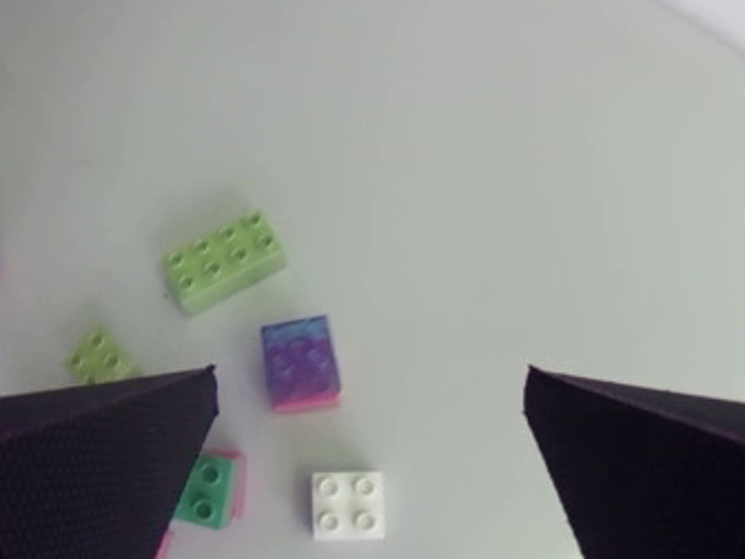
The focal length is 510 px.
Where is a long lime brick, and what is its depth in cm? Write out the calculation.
Position in the image: (222, 260)
Opposite edges: (170, 290), (274, 236)
Span in the image = √((274 - 170)² + (290 - 236)²) = 117 px
Real span ≈ 6.4 cm
Depth = focal length × real span / span in the image = 510 × 6.4 / 117 = 27.9 cm
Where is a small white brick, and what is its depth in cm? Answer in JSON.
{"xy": [351, 506], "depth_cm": 20.3}
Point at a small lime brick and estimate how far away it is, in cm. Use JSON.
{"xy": [98, 353], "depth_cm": 22.9}
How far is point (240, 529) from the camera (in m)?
0.210
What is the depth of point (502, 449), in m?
0.237
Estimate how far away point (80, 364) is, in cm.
22.3
